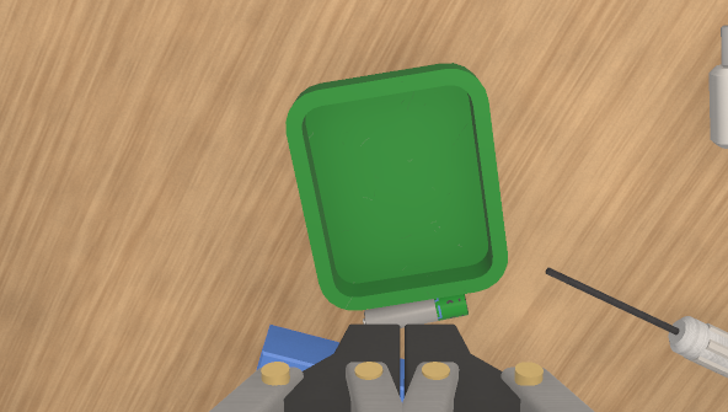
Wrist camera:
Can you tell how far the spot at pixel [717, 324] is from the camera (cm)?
It's 31.1 centimeters away.
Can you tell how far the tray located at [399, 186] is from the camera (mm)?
It's 290 millimeters away.
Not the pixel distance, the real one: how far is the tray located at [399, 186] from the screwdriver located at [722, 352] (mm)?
It comes to 155 millimeters.
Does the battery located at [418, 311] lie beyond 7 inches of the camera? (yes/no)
Yes.
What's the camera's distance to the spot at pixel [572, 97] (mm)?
279 millimeters, roughly.
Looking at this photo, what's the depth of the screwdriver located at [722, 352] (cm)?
29.5 centimeters, roughly.
